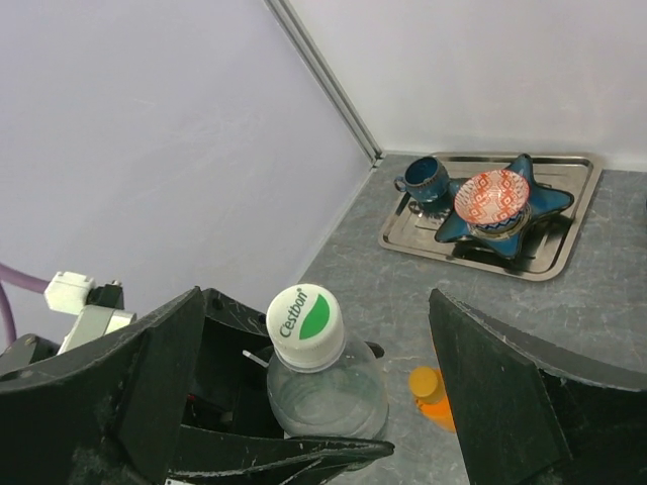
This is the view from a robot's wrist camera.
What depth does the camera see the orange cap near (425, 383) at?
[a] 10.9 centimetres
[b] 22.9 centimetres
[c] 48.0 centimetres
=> [c] 48.0 centimetres
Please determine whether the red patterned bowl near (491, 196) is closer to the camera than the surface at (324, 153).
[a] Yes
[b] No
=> [a] Yes
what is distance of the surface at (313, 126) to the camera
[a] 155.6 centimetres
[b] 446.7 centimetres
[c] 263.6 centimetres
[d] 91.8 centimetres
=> [d] 91.8 centimetres
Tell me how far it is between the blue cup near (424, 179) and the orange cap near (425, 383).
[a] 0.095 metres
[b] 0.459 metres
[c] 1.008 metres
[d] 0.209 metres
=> [b] 0.459 metres
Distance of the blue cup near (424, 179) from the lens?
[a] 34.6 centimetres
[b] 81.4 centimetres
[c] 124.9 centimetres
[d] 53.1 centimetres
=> [b] 81.4 centimetres
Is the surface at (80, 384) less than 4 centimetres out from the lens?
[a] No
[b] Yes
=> [a] No
